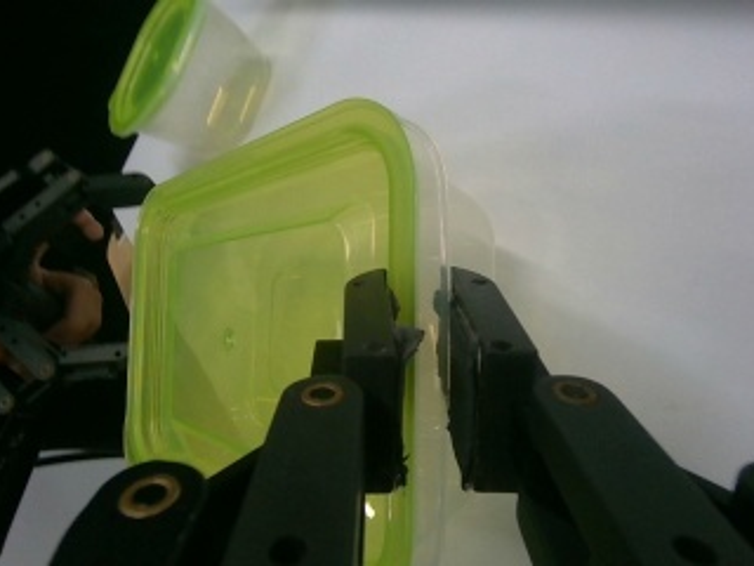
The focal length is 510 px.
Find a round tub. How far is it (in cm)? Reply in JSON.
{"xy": [180, 71], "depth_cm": 26.7}
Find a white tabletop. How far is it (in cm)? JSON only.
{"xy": [700, 178], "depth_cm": 12.5}
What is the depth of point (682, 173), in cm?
12.9
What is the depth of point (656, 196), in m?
0.132
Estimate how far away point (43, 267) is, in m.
0.291
